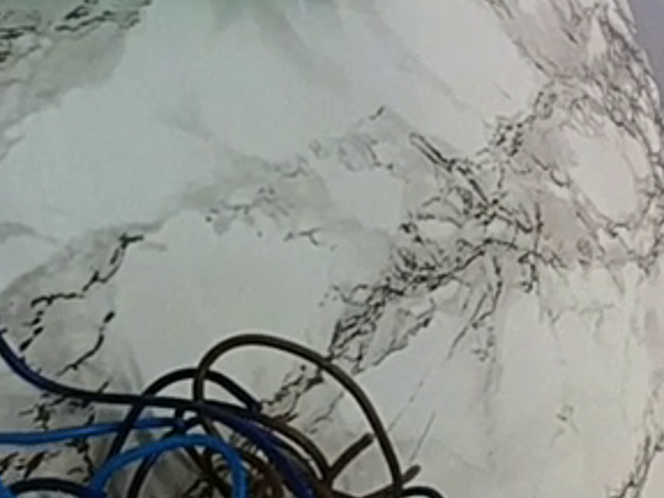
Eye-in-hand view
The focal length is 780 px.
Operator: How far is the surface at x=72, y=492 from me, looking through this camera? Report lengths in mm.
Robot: 123 millimeters
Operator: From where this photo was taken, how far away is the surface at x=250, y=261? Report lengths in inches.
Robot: 6.7 inches
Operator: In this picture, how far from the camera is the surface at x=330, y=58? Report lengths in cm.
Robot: 20.7 centimeters
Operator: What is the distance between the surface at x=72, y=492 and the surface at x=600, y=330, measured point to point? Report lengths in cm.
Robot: 23.5 centimeters
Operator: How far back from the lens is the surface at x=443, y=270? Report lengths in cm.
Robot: 22.5 centimeters
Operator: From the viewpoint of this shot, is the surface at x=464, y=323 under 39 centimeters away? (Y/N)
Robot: Y
